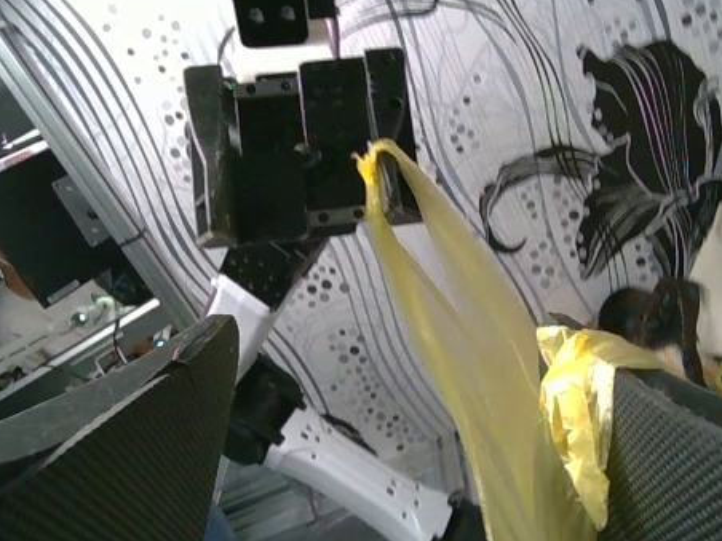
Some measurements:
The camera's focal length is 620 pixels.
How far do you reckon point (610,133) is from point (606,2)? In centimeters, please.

16.8

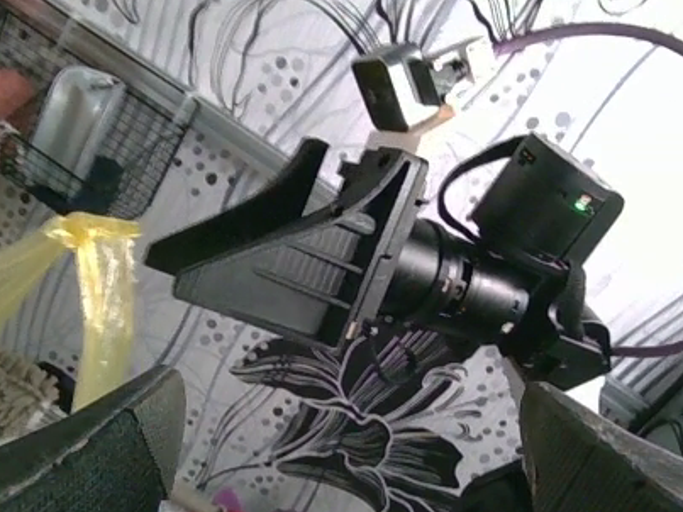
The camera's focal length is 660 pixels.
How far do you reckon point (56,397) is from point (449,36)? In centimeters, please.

67.0

